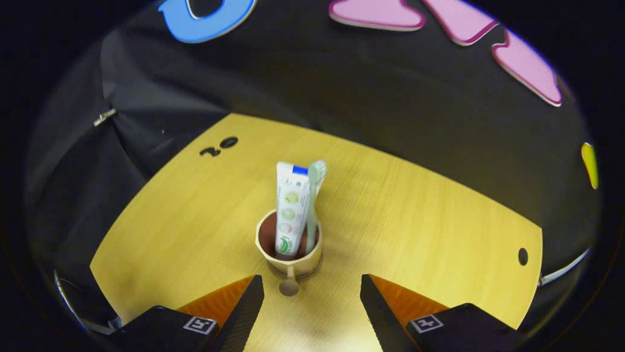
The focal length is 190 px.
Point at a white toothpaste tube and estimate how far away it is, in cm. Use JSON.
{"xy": [292, 197], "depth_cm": 18.5}
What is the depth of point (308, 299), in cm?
24.9
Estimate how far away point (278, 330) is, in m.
0.22
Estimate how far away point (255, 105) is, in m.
0.47
